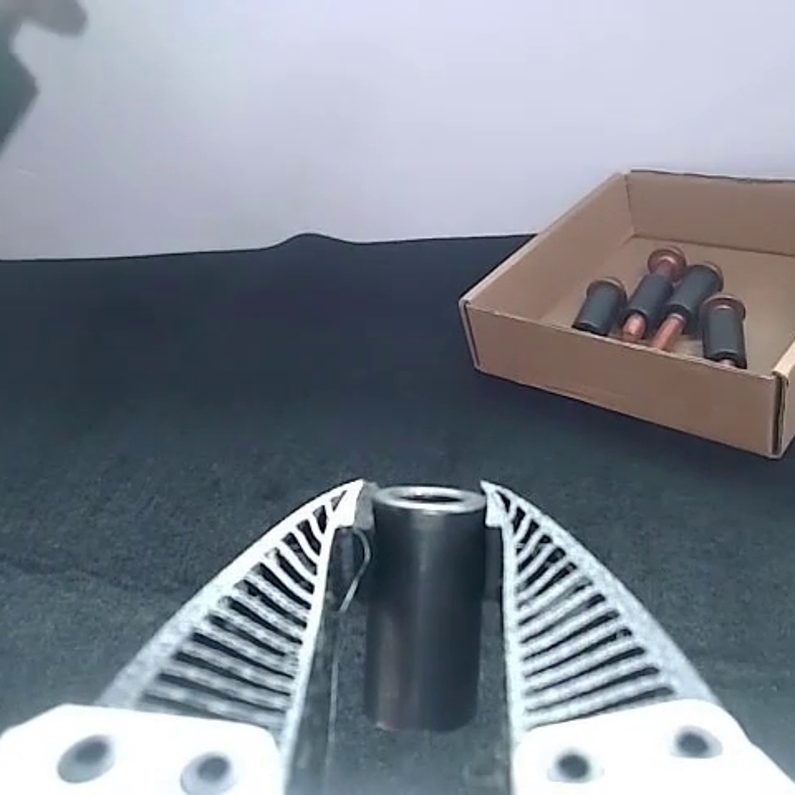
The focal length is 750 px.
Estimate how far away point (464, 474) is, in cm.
33.5
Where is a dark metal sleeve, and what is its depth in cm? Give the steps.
Position in the image: (429, 547)
Opposite edges: (367, 606), (480, 611)
Apparent size = √((480 − 367)² + (611 − 606)²) = 113 px
True size ≈ 1.9 cm
Distance from the camera = focal length × true size / apparent size = 750 × 1.9 / 113 = 12.6 cm
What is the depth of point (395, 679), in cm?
12.3
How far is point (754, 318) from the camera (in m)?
0.36
